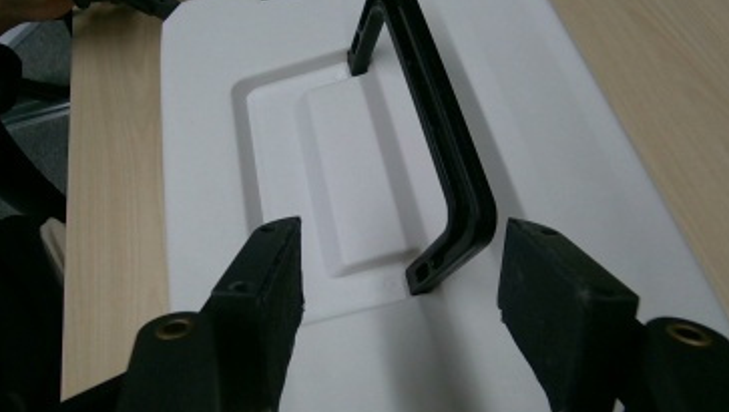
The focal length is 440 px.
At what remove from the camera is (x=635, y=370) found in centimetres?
7.0

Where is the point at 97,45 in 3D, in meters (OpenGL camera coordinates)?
(-0.262, 0.157, -0.425)

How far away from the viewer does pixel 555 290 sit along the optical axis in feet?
0.26

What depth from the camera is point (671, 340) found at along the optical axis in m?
0.07

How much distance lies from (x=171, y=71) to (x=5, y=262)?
33.4 centimetres

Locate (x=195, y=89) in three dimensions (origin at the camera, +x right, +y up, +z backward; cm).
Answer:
(-7.5, 5.2, -19.3)

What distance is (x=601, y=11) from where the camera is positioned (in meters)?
0.36

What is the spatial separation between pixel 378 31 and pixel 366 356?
0.392ft

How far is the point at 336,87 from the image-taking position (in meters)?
0.18

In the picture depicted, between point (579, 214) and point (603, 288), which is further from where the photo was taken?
point (579, 214)

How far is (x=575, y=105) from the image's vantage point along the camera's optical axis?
6.45 inches

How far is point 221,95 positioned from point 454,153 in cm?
11.7

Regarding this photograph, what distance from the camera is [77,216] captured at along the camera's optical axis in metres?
0.35

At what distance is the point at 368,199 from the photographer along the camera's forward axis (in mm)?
161

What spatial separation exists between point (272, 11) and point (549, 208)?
0.15 meters

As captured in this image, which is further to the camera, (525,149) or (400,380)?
(525,149)

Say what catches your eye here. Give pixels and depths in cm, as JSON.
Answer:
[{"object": "lid", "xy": [559, 157], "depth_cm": 15.6}, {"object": "handle", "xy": [446, 167], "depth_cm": 12.0}]
